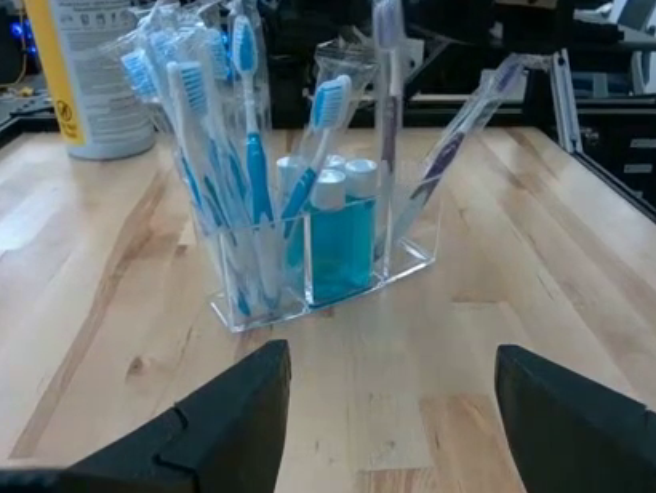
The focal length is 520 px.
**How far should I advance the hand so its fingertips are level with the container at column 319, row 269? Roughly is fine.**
26 centimetres.

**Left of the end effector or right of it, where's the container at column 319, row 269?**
Left.

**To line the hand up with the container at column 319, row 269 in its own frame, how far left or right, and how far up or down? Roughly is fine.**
Left: 3 centimetres / down: 7 centimetres.

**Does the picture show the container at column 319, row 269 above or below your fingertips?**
Above.

